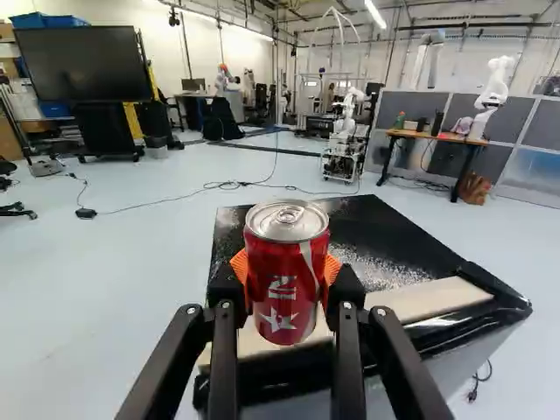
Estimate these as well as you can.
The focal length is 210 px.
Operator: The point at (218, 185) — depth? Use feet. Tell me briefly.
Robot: 9.0 feet from the camera.
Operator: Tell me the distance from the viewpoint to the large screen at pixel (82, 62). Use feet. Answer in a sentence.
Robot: Its depth is about 8.6 feet.
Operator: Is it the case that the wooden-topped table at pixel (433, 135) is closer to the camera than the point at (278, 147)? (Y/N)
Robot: Y
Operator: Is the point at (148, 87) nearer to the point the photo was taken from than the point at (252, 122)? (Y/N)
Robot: Y
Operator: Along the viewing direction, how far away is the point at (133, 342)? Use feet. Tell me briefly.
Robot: Depth: 3.2 feet.
